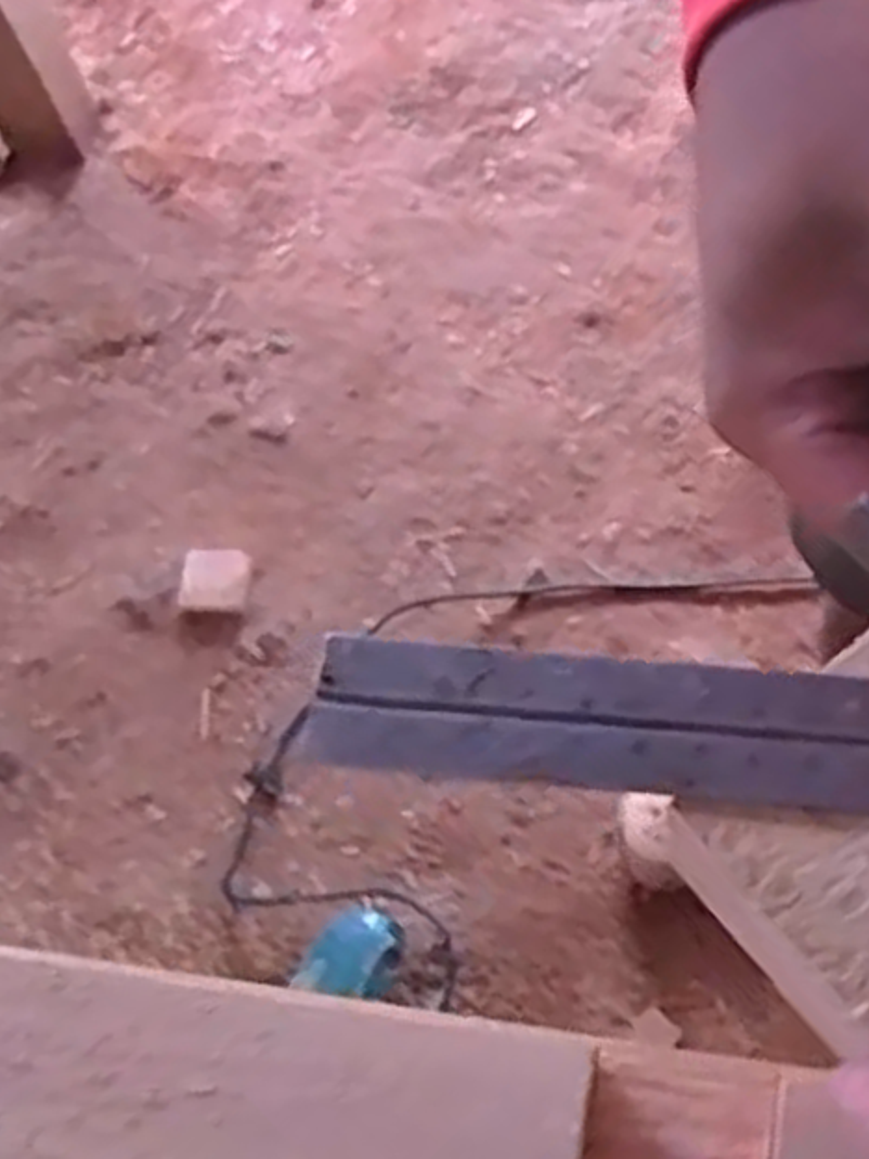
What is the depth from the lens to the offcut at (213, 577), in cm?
134.8
